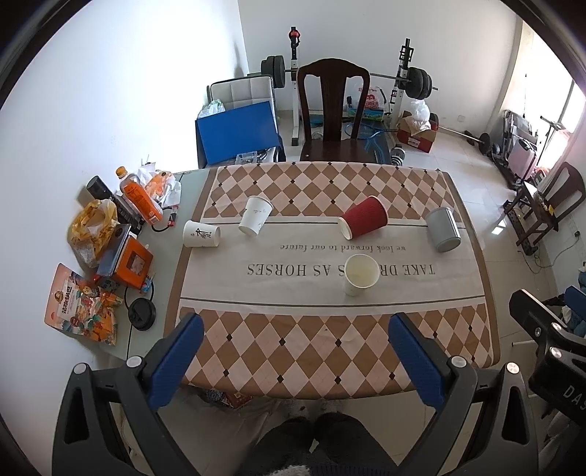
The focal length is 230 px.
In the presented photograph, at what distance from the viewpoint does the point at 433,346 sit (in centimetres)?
7.6

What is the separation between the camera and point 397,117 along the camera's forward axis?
183.5cm

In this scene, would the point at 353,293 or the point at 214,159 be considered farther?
the point at 214,159

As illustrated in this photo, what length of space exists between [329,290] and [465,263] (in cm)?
41.3

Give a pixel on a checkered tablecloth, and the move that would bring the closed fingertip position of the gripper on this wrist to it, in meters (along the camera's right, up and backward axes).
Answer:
[329,340], offset (0.075, -0.162, -0.317)

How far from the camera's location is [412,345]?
0.082 meters

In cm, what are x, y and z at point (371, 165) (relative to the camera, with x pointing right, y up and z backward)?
(26.3, 28.3, -70.1)

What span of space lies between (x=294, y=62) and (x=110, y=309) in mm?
2063

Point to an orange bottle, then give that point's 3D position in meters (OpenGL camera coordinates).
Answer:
(139,195), at (-0.444, 0.151, -0.521)

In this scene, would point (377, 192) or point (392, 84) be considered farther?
point (392, 84)

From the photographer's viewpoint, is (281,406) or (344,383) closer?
(344,383)

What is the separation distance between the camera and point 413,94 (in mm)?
1465

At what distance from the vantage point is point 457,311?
0.447m

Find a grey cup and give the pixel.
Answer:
(442, 234)

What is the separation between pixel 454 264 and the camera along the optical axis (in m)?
0.509

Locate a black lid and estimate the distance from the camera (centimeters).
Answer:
(141, 313), 46.7 centimeters

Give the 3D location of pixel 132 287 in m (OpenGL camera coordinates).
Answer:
(-0.466, -0.113, -0.519)

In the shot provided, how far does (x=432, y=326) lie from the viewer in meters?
0.439

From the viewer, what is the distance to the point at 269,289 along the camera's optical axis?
514 millimetres

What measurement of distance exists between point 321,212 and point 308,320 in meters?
0.298

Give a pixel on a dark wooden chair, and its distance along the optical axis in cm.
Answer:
[331,109], 113.5 cm

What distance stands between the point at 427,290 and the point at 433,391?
0.509 m

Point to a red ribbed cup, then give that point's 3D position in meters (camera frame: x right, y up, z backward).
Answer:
(363, 221), at (0.165, 0.064, -0.519)
